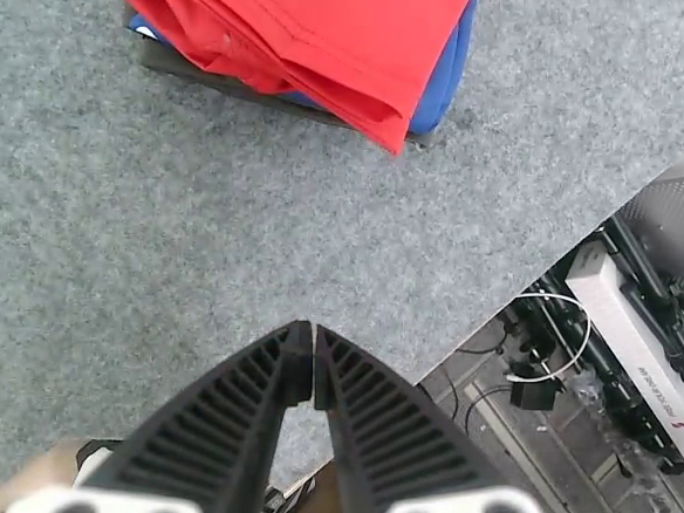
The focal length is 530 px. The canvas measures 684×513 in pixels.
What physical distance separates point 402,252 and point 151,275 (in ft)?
0.42

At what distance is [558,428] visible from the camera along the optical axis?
121.6 centimetres

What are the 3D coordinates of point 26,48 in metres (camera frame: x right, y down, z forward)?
(-0.143, -0.095, 0.240)

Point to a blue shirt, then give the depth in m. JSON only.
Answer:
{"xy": [446, 68], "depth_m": 0.236}

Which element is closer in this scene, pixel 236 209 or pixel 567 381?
pixel 236 209

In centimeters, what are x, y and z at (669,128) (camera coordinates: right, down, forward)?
(19.5, -7.7, 31.4)

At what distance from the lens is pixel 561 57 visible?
0.980 ft

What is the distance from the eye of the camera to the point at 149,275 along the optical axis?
25.6 centimetres

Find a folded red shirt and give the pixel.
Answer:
(313, 29)

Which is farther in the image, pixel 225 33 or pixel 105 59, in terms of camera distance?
pixel 105 59

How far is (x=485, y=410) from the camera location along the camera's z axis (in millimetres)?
1173

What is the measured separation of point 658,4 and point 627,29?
28 mm

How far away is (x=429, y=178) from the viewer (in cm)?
28.4

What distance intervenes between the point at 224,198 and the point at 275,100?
0.05 metres

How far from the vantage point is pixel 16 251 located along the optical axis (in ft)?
0.80

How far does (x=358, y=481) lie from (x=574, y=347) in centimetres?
117.0

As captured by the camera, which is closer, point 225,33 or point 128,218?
point 225,33

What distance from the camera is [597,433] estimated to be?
1241mm

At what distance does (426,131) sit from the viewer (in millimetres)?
249
